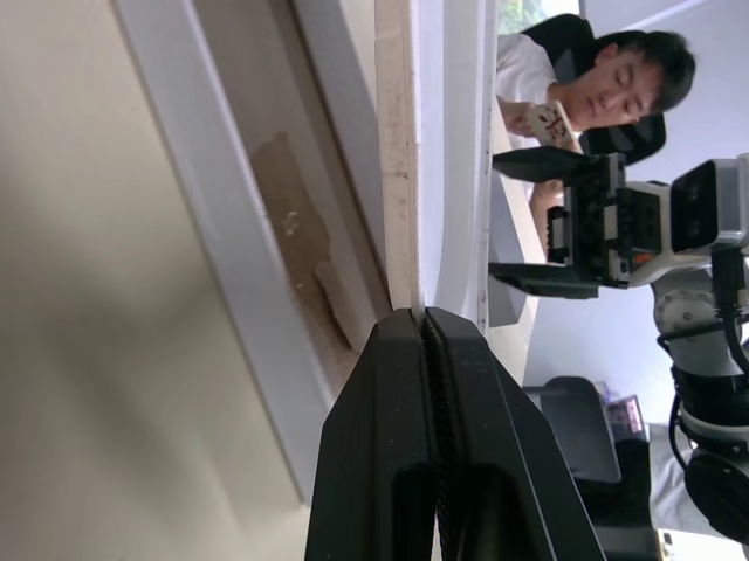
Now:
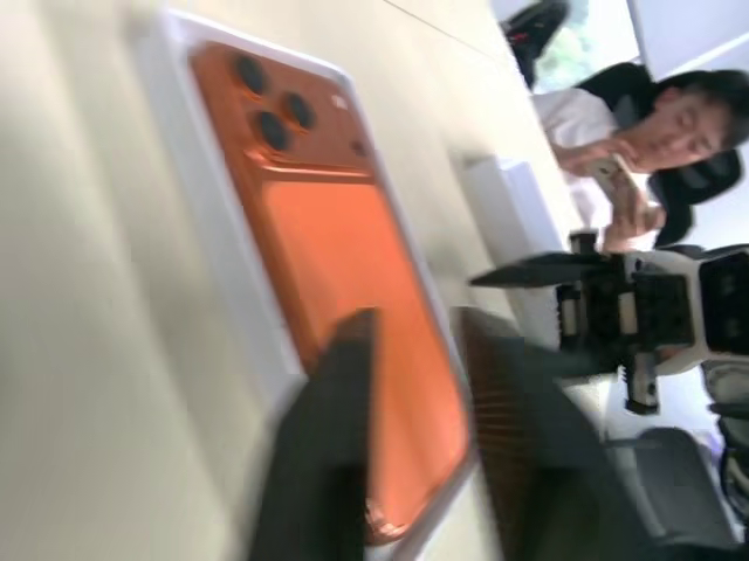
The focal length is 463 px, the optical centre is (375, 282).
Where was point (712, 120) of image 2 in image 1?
[645, 81]
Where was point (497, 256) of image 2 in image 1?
hidden
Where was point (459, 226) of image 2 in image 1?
hidden
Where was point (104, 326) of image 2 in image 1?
out of view
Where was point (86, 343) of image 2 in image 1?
out of view
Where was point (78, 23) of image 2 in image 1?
out of view
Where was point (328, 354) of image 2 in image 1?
on the gripper
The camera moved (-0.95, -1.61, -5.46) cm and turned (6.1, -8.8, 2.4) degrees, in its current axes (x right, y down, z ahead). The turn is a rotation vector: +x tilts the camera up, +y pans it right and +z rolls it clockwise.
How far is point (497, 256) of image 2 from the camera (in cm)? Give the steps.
In image 1: hidden, so can't triangulate
Estimated depth ≈ 34.5 cm
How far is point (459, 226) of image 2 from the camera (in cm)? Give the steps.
In image 1: hidden, so can't triangulate
Estimated depth ≈ 30.4 cm
